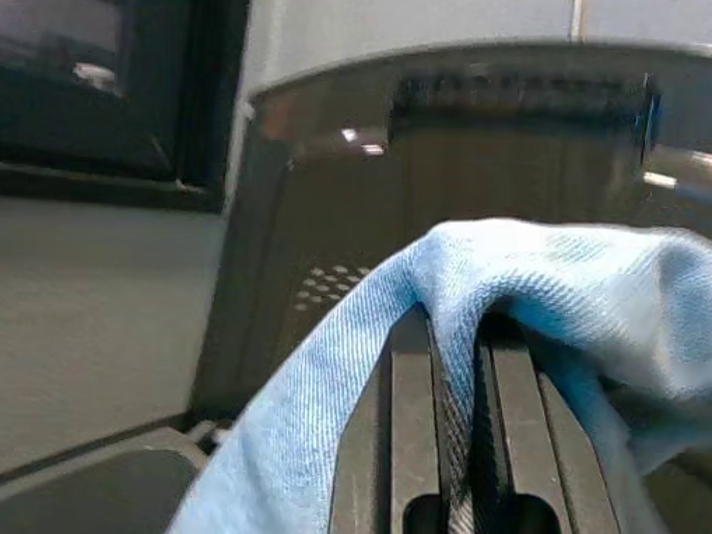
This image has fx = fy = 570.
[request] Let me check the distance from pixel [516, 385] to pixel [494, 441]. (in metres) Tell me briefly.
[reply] Roughly 0.009 m.
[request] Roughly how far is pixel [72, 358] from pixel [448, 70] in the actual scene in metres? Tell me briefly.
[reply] They're about 0.440 m apart.
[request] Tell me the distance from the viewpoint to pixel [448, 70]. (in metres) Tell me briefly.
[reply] Somewhere near 0.338 m.
